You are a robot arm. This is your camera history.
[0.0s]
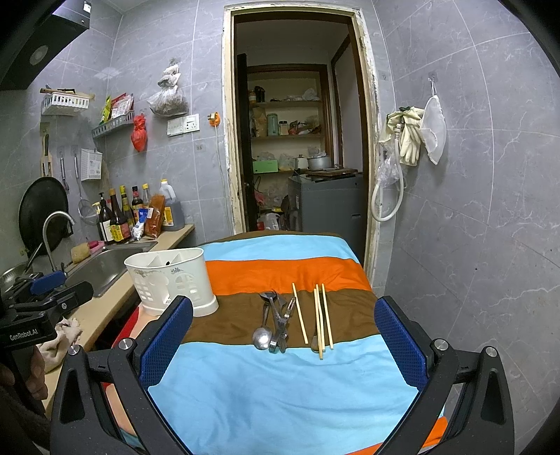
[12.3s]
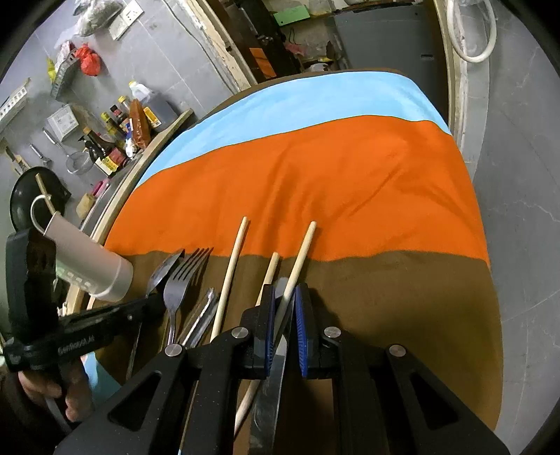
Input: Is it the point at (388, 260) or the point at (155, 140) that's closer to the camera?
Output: the point at (388, 260)
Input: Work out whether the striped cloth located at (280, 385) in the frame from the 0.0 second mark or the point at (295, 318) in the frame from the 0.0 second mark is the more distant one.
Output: the point at (295, 318) in the frame from the 0.0 second mark
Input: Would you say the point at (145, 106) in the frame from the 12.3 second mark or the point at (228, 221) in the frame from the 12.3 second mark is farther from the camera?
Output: the point at (145, 106) in the frame from the 12.3 second mark
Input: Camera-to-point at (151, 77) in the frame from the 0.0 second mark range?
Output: approximately 742 mm
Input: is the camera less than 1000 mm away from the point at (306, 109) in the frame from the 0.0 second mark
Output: nope
